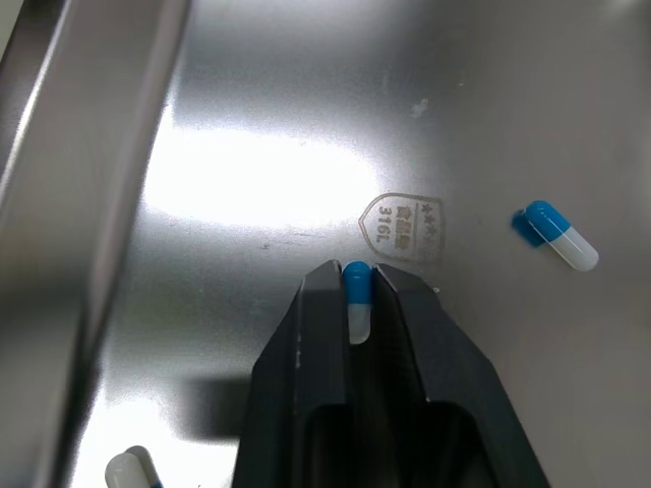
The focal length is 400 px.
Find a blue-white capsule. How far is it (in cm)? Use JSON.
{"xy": [550, 224], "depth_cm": 10.9}
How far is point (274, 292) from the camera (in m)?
0.104
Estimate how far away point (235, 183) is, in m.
0.109
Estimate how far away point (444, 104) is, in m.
0.123
